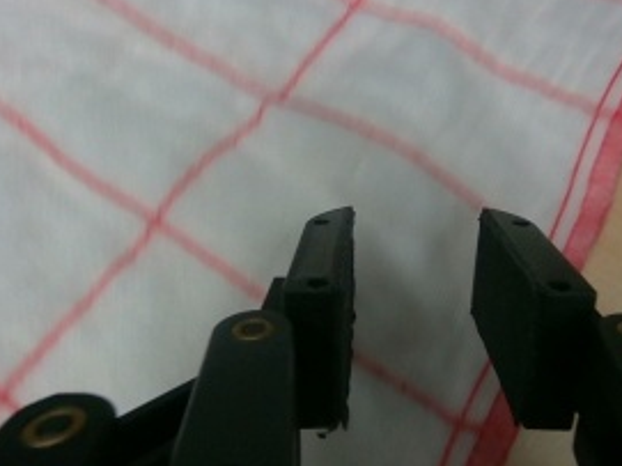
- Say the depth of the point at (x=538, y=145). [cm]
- About 13 cm
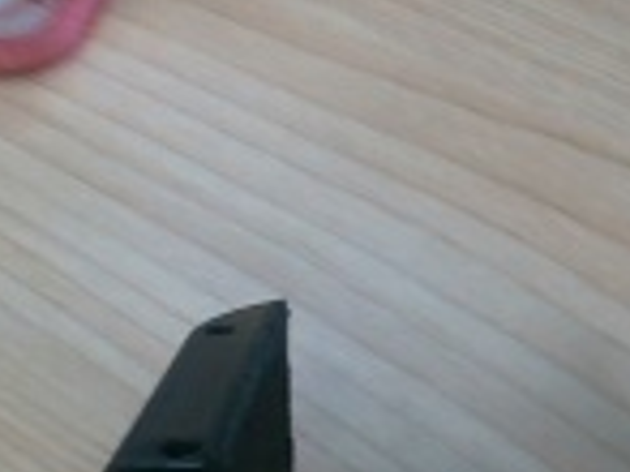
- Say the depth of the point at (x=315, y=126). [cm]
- About 16 cm
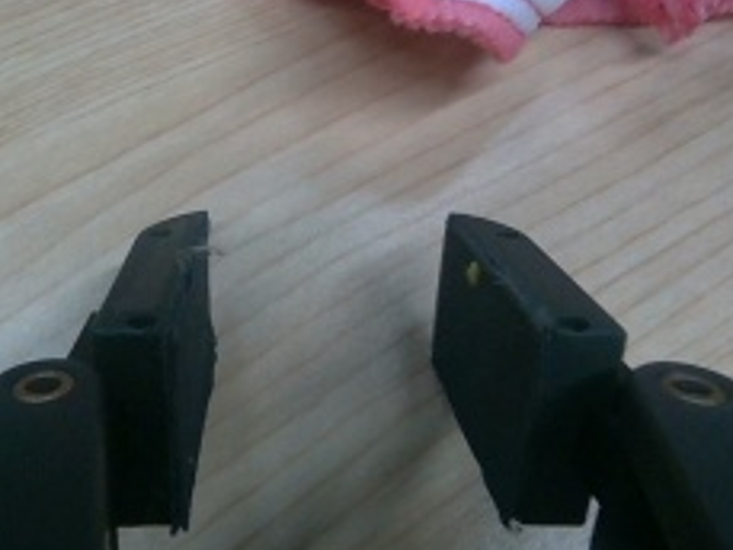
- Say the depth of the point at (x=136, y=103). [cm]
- About 13 cm
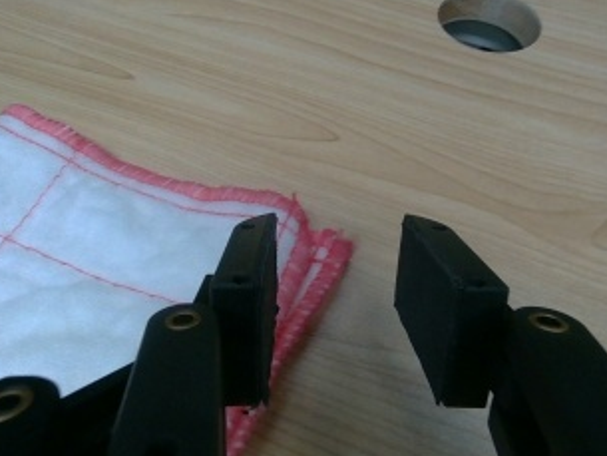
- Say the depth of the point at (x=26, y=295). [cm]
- About 14 cm
